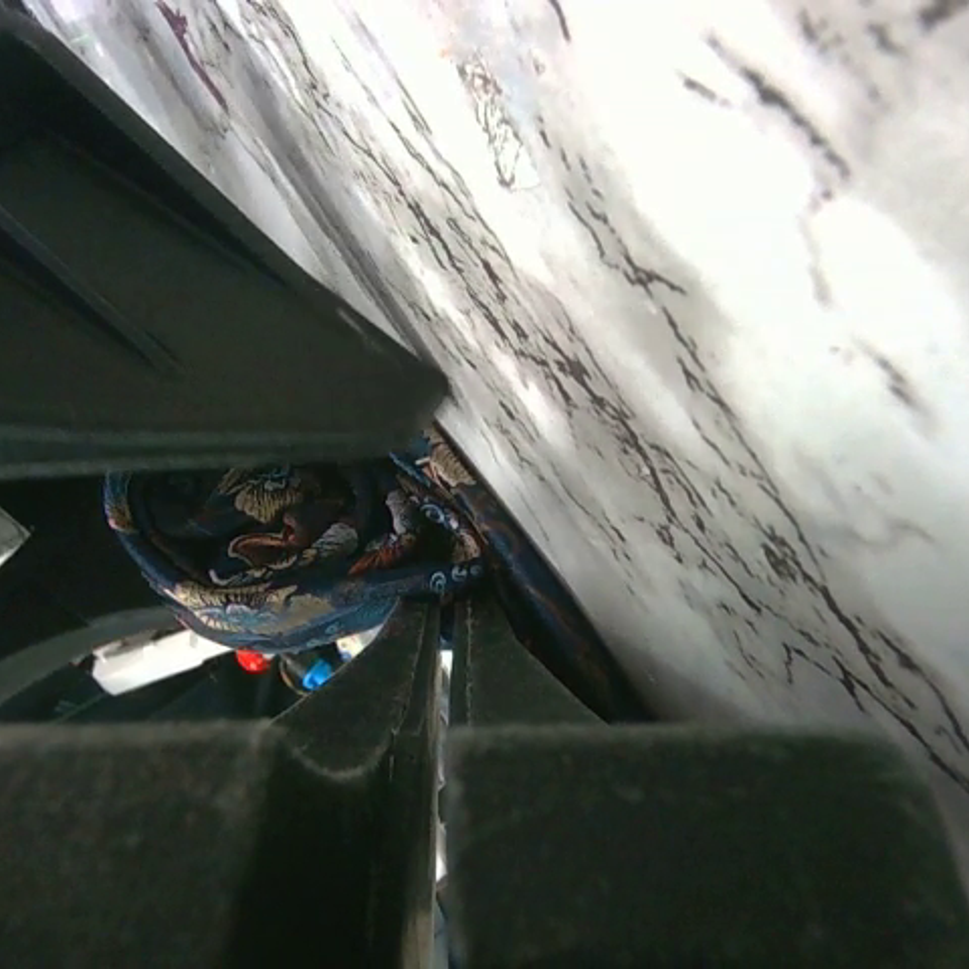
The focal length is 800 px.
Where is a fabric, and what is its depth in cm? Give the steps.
Pixel: (285, 556)
Opposite edges: (106, 499), (555, 578)
Apparent span = √((555 - 106)² + (578 - 499)²) = 456 px
Real span ≈ 7.7 cm
Depth = focal length × real span / apparent span = 800 × 7.7 / 456 = 13.5 cm
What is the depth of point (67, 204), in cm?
12.2
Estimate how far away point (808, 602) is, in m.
0.063
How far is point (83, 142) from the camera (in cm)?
12.2
